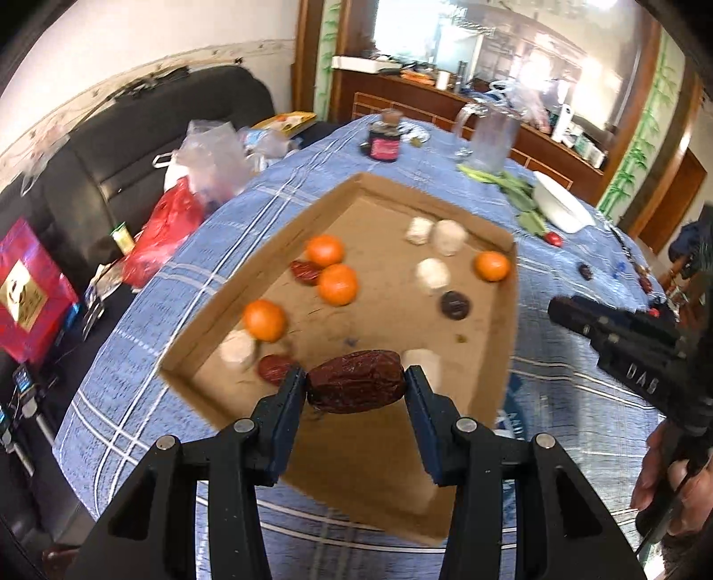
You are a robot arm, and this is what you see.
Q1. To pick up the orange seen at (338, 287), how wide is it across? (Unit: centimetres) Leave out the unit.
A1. 3.2

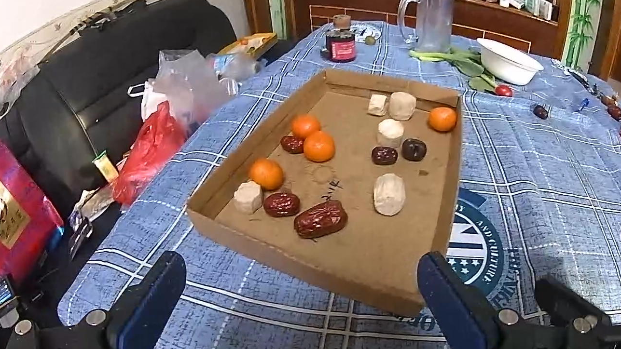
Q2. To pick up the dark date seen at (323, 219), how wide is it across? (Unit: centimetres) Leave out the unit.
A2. 2.5

